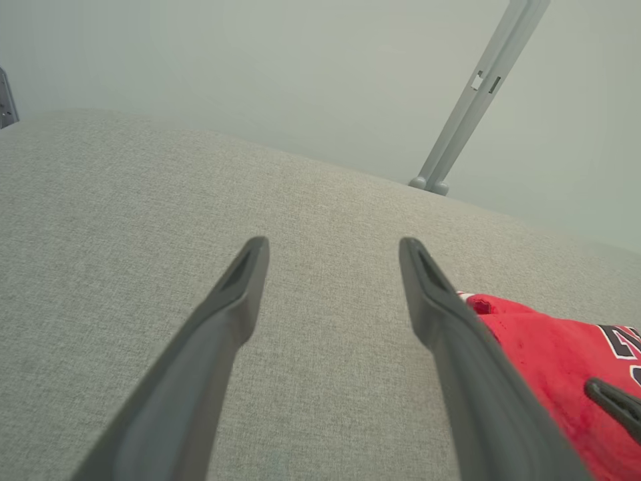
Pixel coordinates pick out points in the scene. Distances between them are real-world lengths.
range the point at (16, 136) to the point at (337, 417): 0.397 m
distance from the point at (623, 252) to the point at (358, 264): 0.505 m
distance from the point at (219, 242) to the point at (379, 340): 0.153 m
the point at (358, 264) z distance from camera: 0.302 m
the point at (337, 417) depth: 0.205 m
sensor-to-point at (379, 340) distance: 0.251 m
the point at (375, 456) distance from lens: 0.195 m
